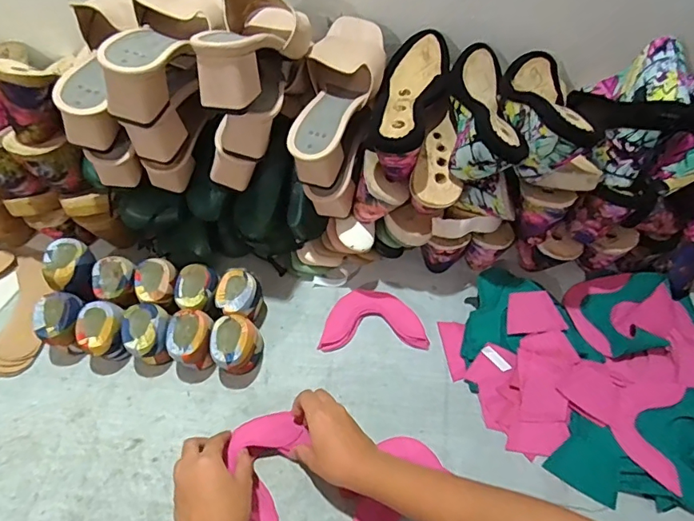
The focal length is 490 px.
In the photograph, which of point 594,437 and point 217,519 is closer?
point 217,519

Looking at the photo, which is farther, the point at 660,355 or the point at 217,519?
the point at 660,355

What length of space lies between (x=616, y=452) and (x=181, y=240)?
0.589 m

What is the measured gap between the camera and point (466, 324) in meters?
0.643

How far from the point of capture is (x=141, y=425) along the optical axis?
0.566 meters

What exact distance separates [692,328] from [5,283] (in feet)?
2.980

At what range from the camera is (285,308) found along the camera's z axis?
0.667 meters

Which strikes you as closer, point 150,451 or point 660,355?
point 150,451

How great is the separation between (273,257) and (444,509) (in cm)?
41.5

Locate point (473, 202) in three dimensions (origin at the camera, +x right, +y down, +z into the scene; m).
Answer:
(0.153, -0.070, 0.589)

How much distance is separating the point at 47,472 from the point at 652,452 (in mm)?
672

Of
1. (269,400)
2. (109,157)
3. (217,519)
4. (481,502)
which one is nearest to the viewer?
(481,502)

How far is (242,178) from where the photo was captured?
0.566m

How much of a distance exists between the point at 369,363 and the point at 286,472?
0.162 m

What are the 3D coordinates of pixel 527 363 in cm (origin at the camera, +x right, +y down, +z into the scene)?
(22.2, 12.7, 59.8)

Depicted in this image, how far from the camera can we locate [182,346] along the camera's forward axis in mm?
564

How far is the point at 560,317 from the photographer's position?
2.099ft

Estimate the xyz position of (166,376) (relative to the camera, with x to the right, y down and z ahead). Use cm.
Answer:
(-22.4, 14.4, 60.4)

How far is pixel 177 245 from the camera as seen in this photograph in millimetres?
655

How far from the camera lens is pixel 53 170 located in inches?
22.09

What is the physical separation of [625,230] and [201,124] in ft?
1.786

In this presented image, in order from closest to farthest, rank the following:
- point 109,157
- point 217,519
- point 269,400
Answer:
1. point 217,519
2. point 109,157
3. point 269,400

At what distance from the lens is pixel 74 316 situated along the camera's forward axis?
576 millimetres
